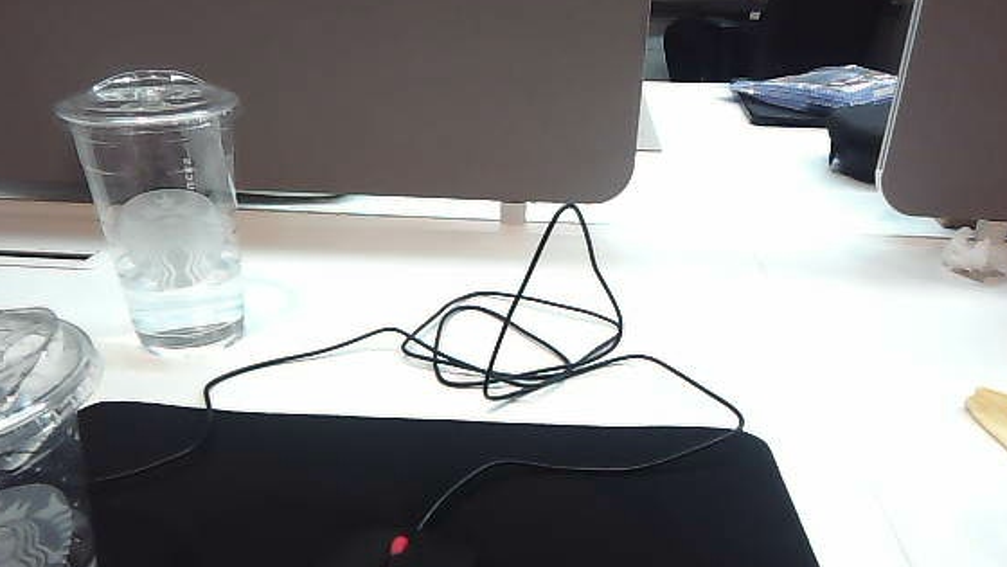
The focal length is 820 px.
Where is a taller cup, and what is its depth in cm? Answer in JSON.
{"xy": [150, 130], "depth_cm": 42.6}
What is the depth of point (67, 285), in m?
0.598
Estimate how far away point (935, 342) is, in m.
0.534
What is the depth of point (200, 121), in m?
0.439
